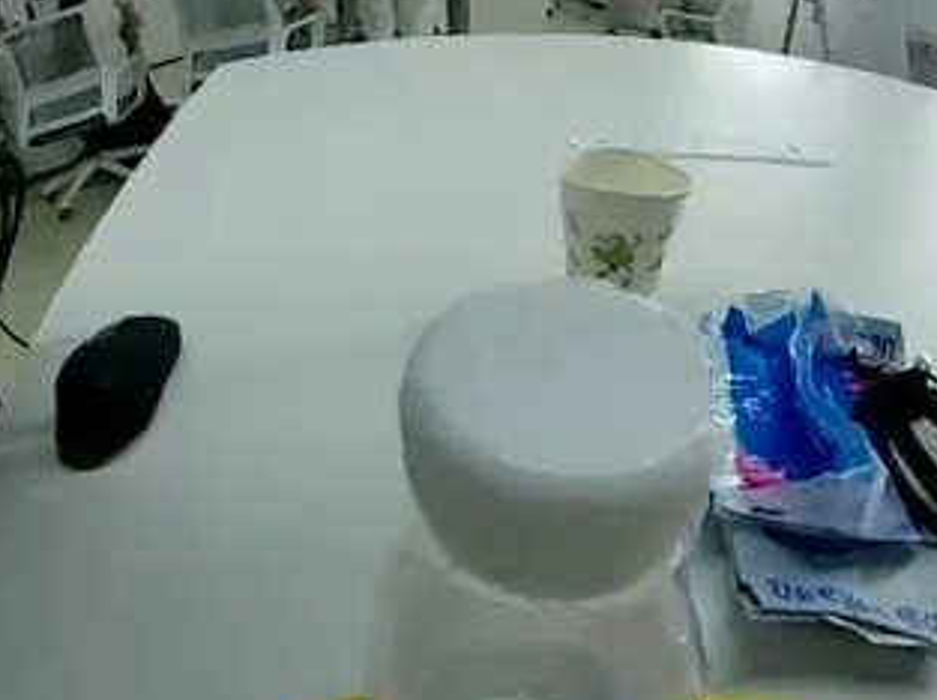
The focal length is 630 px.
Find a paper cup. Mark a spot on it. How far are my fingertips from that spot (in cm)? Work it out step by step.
Where the fingertips would meet: pixel (525, 669), depth: about 12.4 cm
Paper cup: pixel (621, 198), depth: about 30.2 cm
Forward = object depth - fingertip depth = 30.2 - 12.4 = 17.8 cm
Right of the fingertips: about 4.4 cm
Down from the fingertips: about -16.4 cm
Straight-line distance = sqrt(forward^2 + right^2 + down^2) = sqrt(17.8^2 + 4.4^2 + (-16.4)^2) = 24.6 cm
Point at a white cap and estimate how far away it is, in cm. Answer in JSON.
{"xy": [555, 402], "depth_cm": 5.9}
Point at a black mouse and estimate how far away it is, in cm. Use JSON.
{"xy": [109, 387], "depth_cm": 26.7}
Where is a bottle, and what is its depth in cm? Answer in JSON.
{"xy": [540, 653], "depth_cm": 7.4}
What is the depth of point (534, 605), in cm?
6.9
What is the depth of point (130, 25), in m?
1.81
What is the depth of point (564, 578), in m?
0.06
